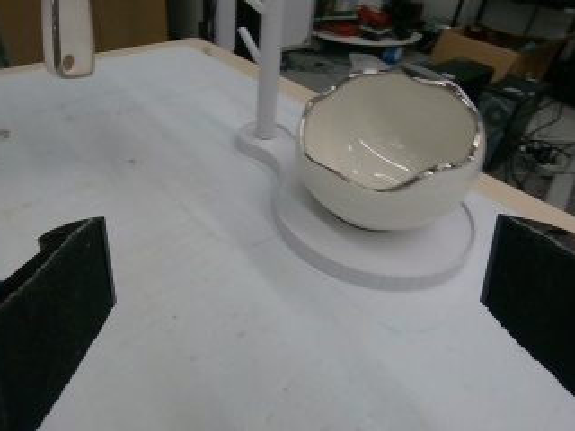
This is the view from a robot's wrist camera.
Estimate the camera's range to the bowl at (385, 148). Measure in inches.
13.6 in

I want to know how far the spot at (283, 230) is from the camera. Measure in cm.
31.3 cm

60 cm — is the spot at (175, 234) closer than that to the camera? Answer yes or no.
yes

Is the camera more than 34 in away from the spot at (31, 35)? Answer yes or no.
yes

